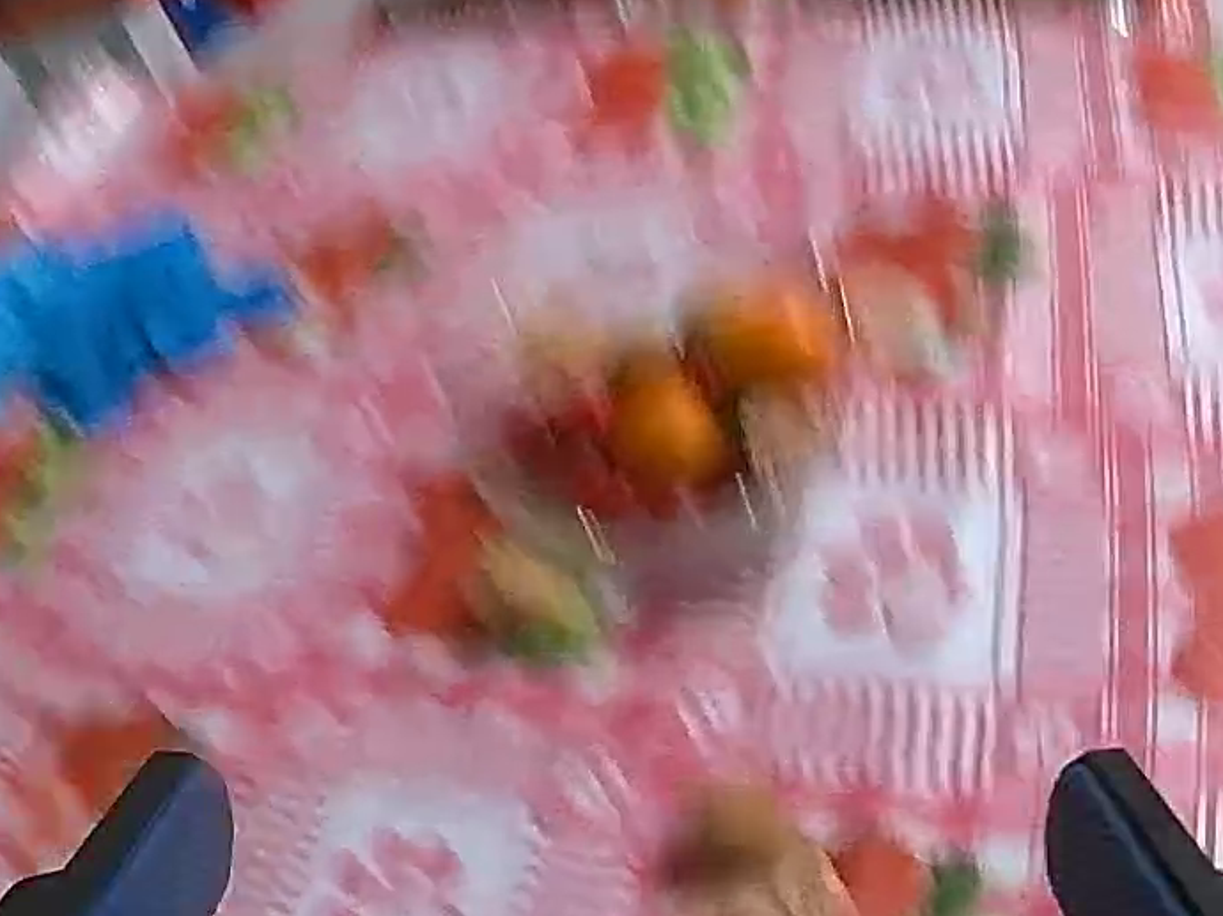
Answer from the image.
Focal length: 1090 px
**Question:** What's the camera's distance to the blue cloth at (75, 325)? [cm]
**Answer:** About 46.9cm

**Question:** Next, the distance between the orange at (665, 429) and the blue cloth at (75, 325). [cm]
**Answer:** About 31.4cm

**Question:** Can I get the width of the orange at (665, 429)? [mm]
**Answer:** About 35mm

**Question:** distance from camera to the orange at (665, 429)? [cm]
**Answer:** About 32.9cm

